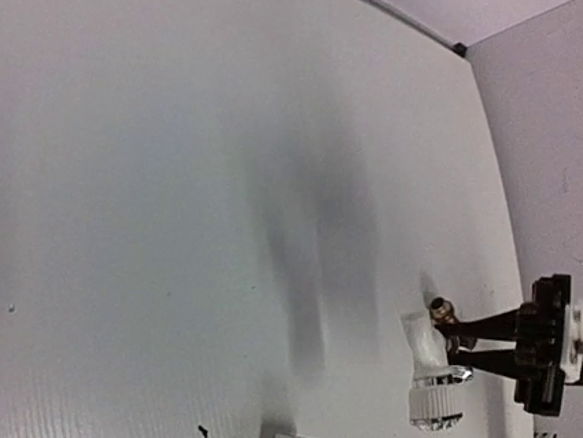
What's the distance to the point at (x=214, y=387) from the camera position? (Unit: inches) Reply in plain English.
The camera is separated from the point at (x=214, y=387) by 12.5 in.

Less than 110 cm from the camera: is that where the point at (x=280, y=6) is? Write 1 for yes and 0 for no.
1

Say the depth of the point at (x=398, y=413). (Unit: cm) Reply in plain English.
From where the picture was taken, the point at (x=398, y=413) is about 44.8 cm away.

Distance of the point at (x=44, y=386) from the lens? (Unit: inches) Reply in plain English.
The point at (x=44, y=386) lies at roughly 9.4 in from the camera.

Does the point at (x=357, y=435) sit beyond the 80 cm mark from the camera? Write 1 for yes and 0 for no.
0

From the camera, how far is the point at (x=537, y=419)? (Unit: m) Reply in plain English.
Looking through the camera, the point at (x=537, y=419) is about 0.718 m away.

